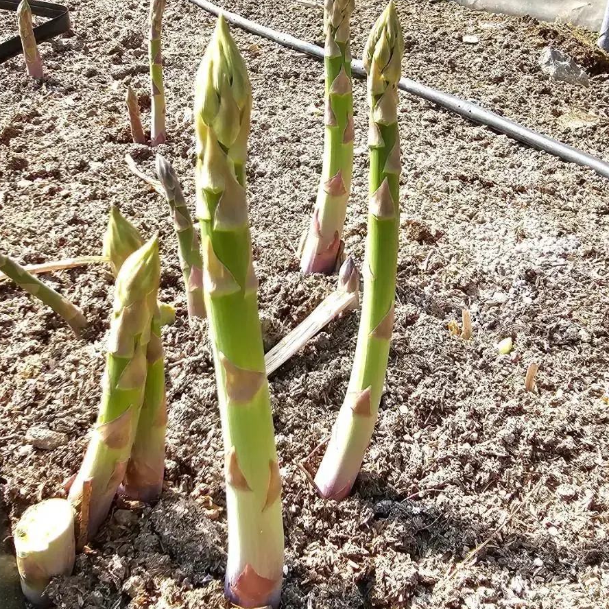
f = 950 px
The spot at pixel (x=266, y=476) and the small asparagus sprout near (x=235, y=328) are 66 mm apart.
Along the optical axis, the spot at pixel (x=460, y=521) is offset behind the small asparagus sprout near (x=235, y=328) by 113 mm.
The distance between the lens and the spot at pixel (x=364, y=419) is 428 mm.
The spot at pixel (x=241, y=407) and the spot at pixel (x=460, y=521) are 160 mm apart.
The camera depth at the spot at pixel (x=266, y=476) is 363 mm.
Along the camera's viewing axis, the spot at pixel (x=241, y=407) is 350 mm out.
